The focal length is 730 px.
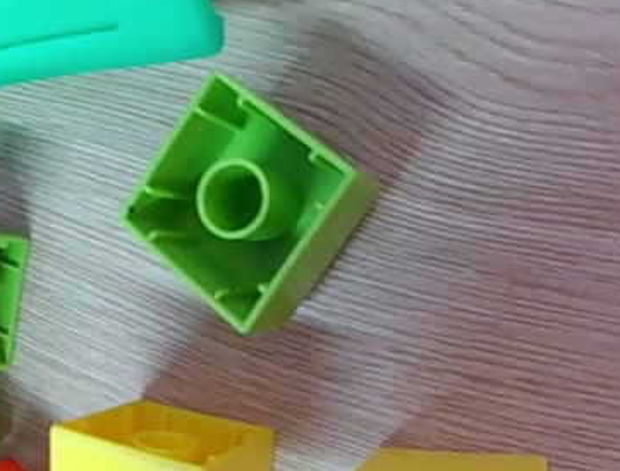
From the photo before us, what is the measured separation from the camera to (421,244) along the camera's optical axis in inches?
5.14

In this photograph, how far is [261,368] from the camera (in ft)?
0.458

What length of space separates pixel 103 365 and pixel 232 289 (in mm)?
49

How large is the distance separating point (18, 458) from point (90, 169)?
0.072 meters

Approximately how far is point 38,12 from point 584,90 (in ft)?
0.324

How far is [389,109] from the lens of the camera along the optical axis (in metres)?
0.133

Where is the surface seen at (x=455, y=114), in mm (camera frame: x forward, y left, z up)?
(129, -26, 22)

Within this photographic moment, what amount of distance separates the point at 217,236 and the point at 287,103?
3.5 cm

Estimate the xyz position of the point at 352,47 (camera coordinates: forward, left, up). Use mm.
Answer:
(136, -8, 36)

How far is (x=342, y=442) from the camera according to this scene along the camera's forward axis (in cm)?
13.4

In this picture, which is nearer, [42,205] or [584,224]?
[584,224]

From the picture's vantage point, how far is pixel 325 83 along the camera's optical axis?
138 mm

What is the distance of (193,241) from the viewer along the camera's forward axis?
0.128 metres

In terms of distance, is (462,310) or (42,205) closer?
(462,310)

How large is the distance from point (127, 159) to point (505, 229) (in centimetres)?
8.0

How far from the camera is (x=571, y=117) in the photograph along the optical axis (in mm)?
123

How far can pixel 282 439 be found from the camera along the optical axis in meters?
0.138

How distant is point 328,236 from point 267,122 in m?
0.023

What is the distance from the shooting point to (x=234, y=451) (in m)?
0.120

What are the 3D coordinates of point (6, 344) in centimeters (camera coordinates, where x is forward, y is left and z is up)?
(15.7, 7.2, -2.5)
